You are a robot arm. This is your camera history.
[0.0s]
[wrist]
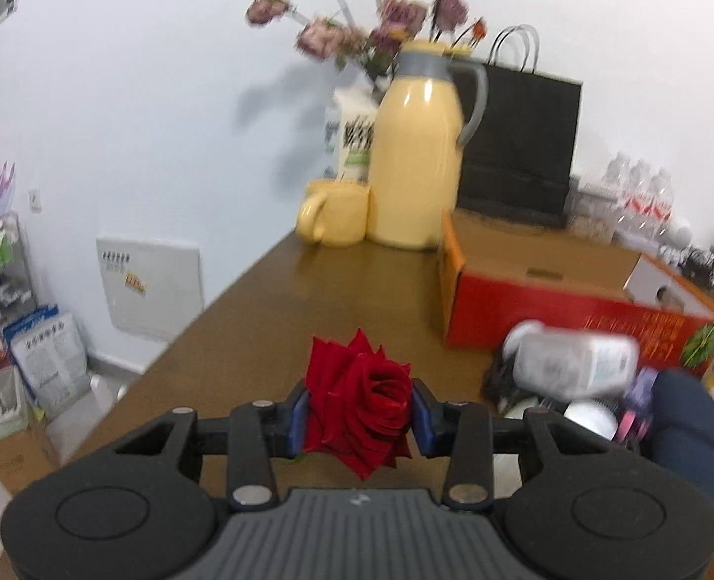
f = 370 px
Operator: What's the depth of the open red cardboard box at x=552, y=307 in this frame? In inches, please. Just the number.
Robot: 10.6
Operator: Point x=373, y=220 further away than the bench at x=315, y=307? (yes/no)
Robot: Yes.
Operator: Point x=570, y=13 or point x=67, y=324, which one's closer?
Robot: point x=570, y=13
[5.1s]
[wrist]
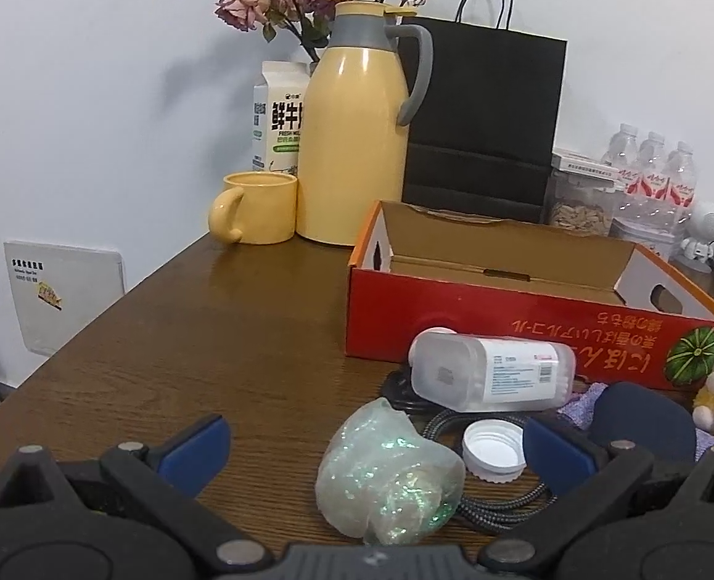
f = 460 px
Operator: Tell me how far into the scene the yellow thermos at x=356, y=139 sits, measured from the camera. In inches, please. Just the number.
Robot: 20.6
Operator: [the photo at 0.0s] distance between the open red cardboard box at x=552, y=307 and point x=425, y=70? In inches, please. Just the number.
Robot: 14.8
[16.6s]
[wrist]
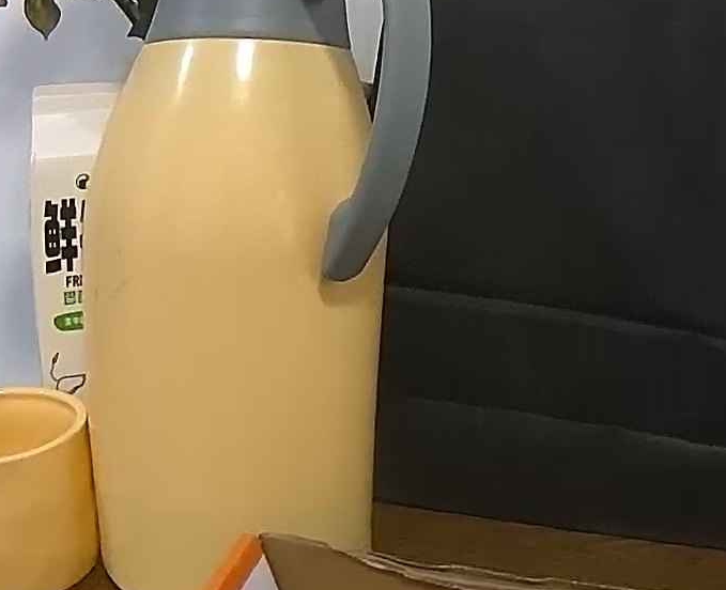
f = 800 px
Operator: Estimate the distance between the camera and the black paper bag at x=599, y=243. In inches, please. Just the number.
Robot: 16.3
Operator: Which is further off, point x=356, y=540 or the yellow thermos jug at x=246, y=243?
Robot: point x=356, y=540
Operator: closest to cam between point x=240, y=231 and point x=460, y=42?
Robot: point x=240, y=231
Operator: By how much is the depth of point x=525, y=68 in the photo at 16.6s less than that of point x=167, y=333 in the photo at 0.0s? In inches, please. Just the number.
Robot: 24.5
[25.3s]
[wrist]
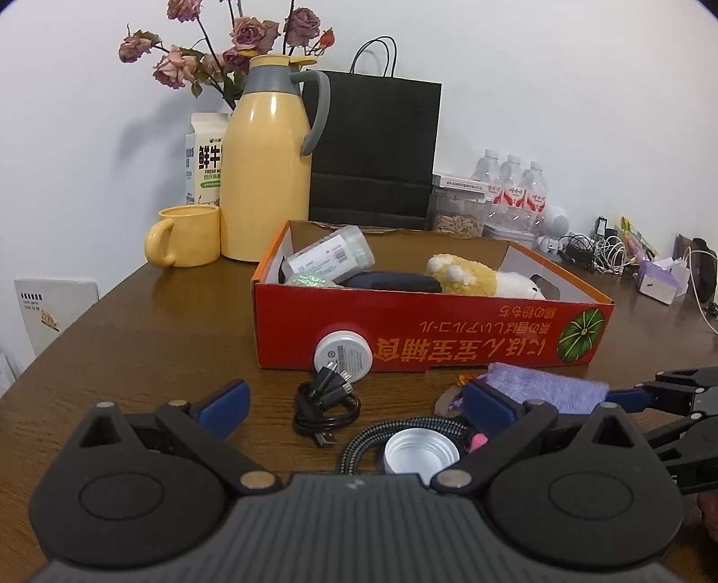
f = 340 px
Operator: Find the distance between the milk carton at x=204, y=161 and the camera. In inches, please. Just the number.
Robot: 18.6
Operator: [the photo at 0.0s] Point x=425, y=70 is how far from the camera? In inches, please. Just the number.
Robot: 17.7
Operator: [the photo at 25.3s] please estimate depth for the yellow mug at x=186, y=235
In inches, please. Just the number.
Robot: 16.3
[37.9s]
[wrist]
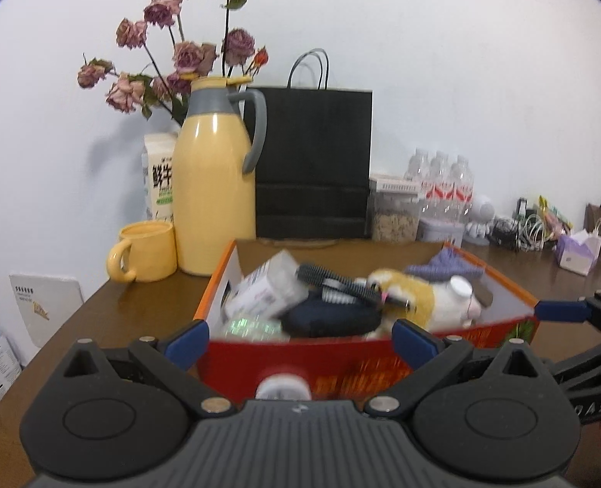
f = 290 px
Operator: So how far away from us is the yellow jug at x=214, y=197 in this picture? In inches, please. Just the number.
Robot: 15.9
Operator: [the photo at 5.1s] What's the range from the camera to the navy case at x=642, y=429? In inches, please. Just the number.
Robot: 8.2
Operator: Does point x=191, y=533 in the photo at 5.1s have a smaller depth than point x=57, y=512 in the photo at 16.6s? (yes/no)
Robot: Yes.
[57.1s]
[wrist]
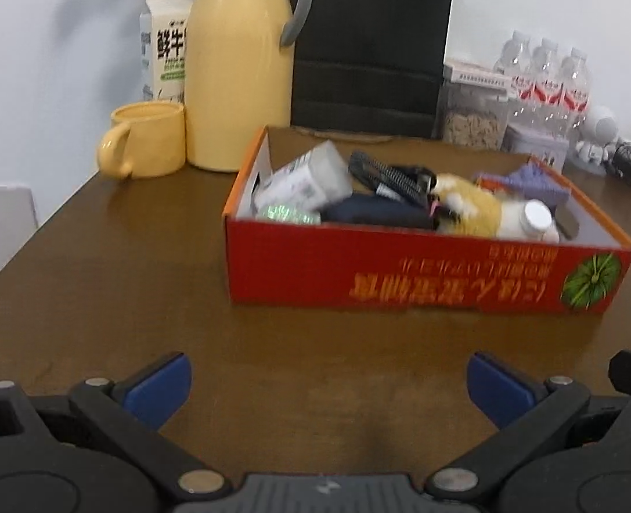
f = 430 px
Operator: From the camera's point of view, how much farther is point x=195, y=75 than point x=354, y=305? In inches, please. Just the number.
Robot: 6.3
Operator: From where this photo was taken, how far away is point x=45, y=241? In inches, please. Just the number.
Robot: 14.3
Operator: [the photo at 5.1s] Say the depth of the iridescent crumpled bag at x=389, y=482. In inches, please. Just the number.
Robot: 6.4
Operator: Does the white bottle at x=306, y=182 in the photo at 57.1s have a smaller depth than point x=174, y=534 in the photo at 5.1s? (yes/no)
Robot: No.
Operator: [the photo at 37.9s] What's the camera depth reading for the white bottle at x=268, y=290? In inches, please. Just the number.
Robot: 10.2
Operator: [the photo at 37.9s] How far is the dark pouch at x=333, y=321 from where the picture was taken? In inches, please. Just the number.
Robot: 9.2
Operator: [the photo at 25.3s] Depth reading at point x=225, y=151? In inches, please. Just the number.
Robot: 16.5
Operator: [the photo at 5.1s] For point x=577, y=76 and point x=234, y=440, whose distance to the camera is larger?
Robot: point x=577, y=76
